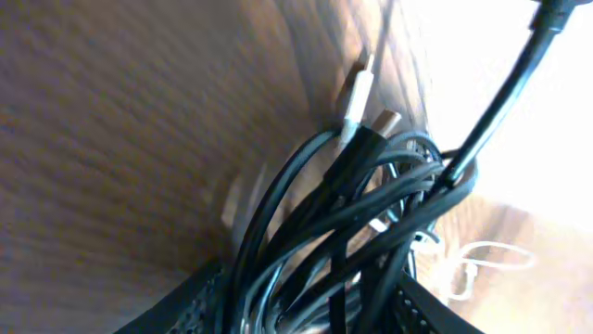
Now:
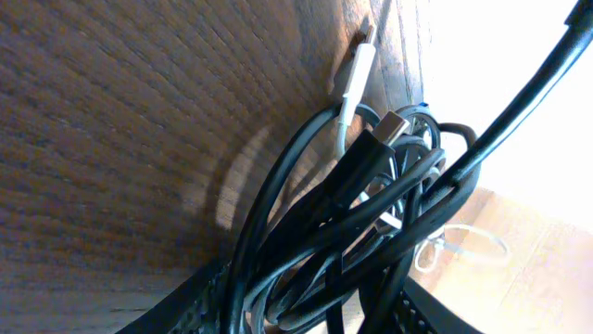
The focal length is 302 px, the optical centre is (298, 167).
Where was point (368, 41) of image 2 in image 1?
[366, 68]
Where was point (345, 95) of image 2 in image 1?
[345, 117]
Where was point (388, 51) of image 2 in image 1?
[387, 80]
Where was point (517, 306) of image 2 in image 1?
out of view
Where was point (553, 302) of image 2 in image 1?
out of view
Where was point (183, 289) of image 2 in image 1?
on the gripper
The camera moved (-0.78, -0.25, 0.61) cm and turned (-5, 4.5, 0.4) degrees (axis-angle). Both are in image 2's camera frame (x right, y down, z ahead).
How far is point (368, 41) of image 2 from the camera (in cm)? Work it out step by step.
In image 1: (366, 68)
Lens distortion: small
With the camera's turn undone = (366, 68) rotated by (5, -4.5, -0.4) degrees = (342, 39)
Shift in x = 342 − 368 = -26 px
Pixels from centre = 342 − 298 = 44 px
Depth = (focal length × move right − pixels from centre × move ahead) ÷ shift = (302 × (-0.78) − 44 × 0.61) ÷ (-26) = (-235.56 − 26.84) ÷ (-26) = -262.4 ÷ (-26) = 10.1 cm
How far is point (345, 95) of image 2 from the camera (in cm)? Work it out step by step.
In image 1: (345, 117)
Lens distortion: small
With the camera's turn undone = (345, 117) rotated by (5, -4.5, -0.4) degrees = (321, 90)
Shift in x = 321 − 345 = -24 px
Pixels from centre = 321 − 298 = 23 px
Depth = (focal length × move right − pixels from centre × move ahead) ÷ shift = (302 × (-0.78) − 23 × 0.61) ÷ (-24) = (-235.56 − 14.03) ÷ (-24) = -249.59 ÷ (-24) = 10.4 cm
